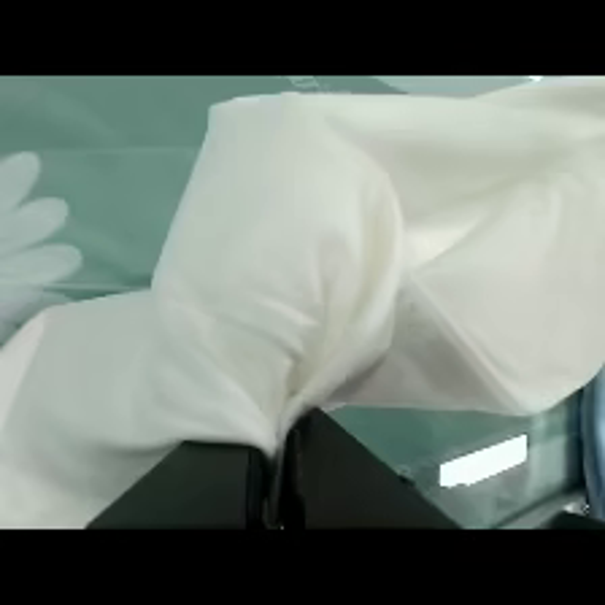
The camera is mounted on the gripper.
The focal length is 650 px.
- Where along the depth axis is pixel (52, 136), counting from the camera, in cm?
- approx. 25.0 centimetres
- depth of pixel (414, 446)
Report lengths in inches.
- approx. 17.2 inches
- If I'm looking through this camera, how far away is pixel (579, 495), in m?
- approx. 0.637 metres
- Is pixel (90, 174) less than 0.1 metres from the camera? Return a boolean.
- false
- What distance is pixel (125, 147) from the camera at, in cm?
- approx. 27.4 centimetres
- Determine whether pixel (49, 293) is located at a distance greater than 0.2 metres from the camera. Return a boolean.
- true
